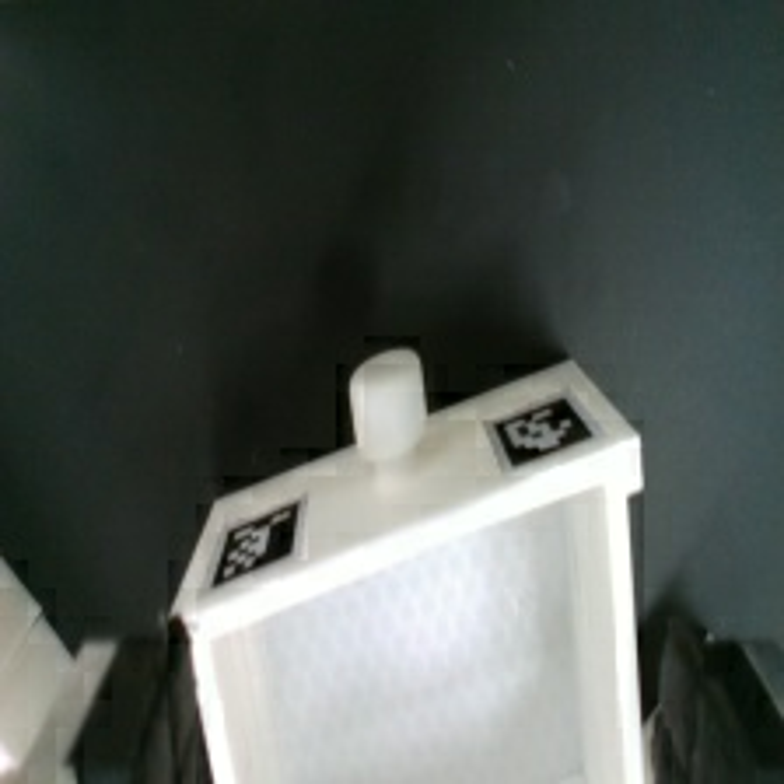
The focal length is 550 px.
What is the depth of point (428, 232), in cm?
15.7
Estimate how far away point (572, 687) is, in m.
0.179
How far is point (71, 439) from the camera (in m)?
0.160
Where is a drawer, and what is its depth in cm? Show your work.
Position in the image: (456, 498)
Edge pixels: (190, 568), (631, 568)
Size in the image = 631 − 190 = 441 px
Actual size ≈ 11.2 cm
Distance from the camera = focal length × actual size ÷ size in the image = 550 × 11.2 ÷ 441 = 14.0 cm
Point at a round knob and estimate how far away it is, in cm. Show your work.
Position in the image: (386, 400)
Edge pixels: (351, 404), (425, 404)
Size in the image = 425 − 351 = 74 px
Actual size ≈ 1.8 cm
Distance from the camera = focal length × actual size ÷ size in the image = 550 × 1.8 ÷ 74 = 13.4 cm
